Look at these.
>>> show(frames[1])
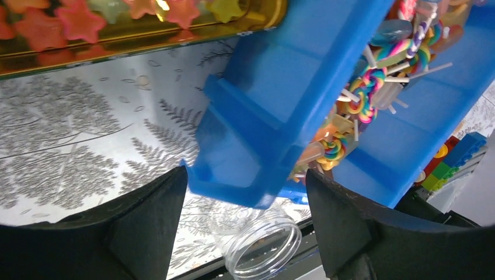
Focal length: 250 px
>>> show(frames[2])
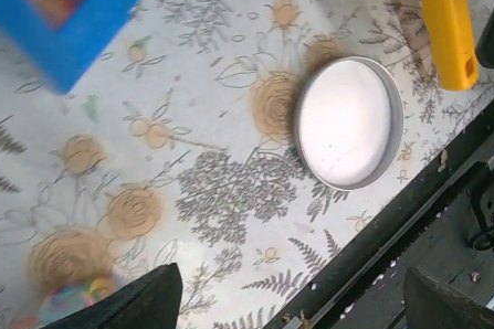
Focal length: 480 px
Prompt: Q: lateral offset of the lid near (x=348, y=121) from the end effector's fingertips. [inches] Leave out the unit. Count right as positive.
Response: +1.4

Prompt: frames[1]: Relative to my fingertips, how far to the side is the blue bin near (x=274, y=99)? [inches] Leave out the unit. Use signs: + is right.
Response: +0.6

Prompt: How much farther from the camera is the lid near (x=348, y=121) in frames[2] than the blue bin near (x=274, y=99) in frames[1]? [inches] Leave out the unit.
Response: 7.2

